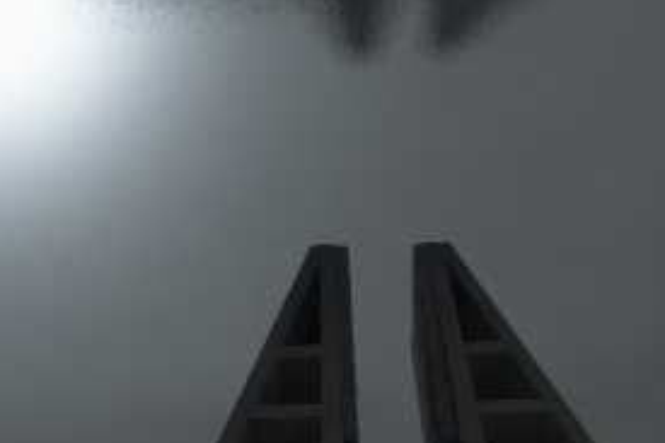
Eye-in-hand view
**Question:** Does the spot at pixel [504, 56] appear on the right-hand side relative to the gripper?
**Answer:** Yes

**Question:** Report fingertip-to-tray @ [334, 44] range. Give it in centimeters. Tell me briefly.
**Answer:** Distance from the fingertips to the tray @ [334, 44]: 4.7 centimetres.

**Question:** How far forward of the tool tip is the spot at pixel [504, 56], along the tool axis (centimeters)? Use a full sentence.
**Answer:** In the gripper's forward direction, the gap from the tips to the spot at pixel [504, 56] measures 4.8 centimetres.

**Question:** I'm the arm. In my wrist camera, how far is the spot at pixel [504, 56] above or below where I'm pointing (centimeters)? Use a full sentence.
**Answer:** To bring the jaws onto the spot at pixel [504, 56] vertically in the wrist view, the gripper should travel 0.9 centimetres up.

